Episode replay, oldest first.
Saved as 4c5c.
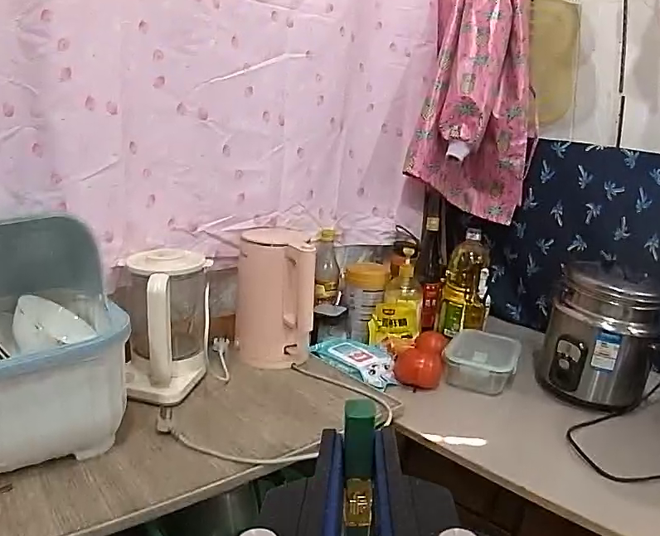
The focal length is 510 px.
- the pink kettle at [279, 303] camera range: 93 cm
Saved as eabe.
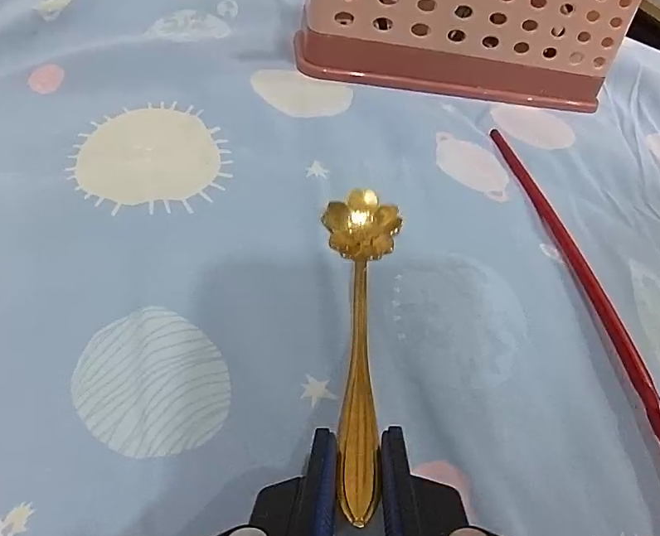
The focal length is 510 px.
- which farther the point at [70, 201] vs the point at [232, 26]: the point at [232, 26]
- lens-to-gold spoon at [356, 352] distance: 15 cm
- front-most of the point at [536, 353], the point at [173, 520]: the point at [173, 520]
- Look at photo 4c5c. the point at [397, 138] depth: 127 cm
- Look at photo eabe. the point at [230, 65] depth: 25 cm
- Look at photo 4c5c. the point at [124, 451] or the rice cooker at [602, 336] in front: the point at [124, 451]
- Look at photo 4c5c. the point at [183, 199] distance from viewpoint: 92 cm
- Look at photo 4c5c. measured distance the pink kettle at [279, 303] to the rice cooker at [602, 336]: 61 cm
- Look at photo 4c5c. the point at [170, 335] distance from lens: 79 cm
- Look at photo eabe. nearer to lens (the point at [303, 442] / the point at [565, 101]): the point at [303, 442]
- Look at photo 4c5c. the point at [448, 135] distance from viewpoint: 114 cm
